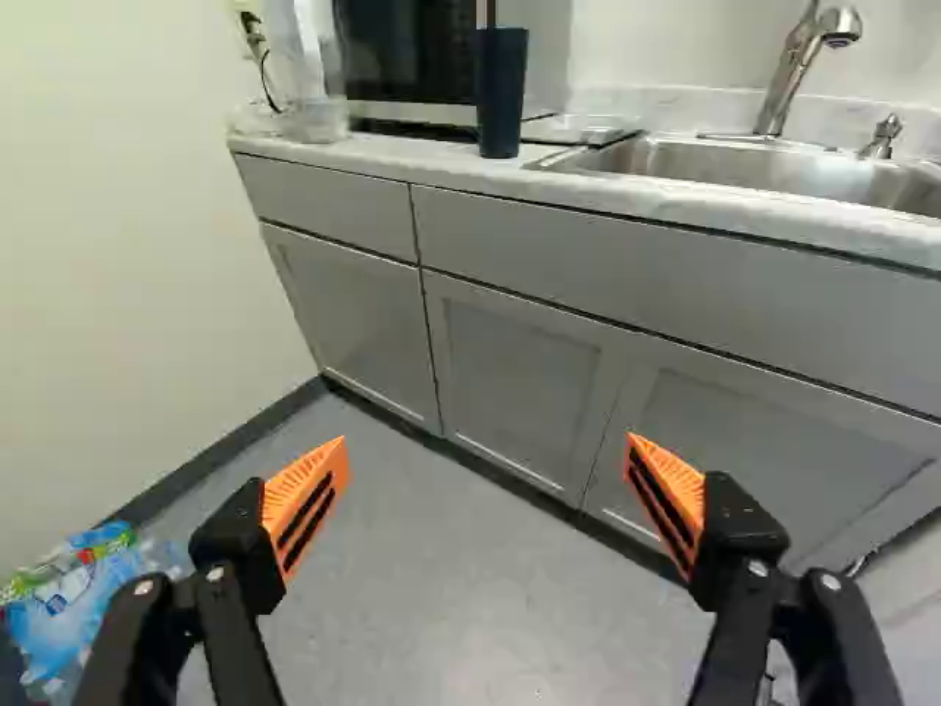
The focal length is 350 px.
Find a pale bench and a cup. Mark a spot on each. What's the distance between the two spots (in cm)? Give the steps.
Pale bench: pixel (406, 159), depth ~ 61.6 cm
Cup: pixel (502, 93), depth ~ 54.5 cm
Gap across the image ~ 17.7 cm
Depth gap = 61.6 - 54.5 = 7.1 cm
Straight-line distance = sqrt(gap across the image**2 + depth gap**2) = sqrt(17.7**2 + 7.1**2) = 19.1 cm
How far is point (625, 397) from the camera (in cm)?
63.6
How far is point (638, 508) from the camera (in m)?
0.792
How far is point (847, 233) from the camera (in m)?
0.363
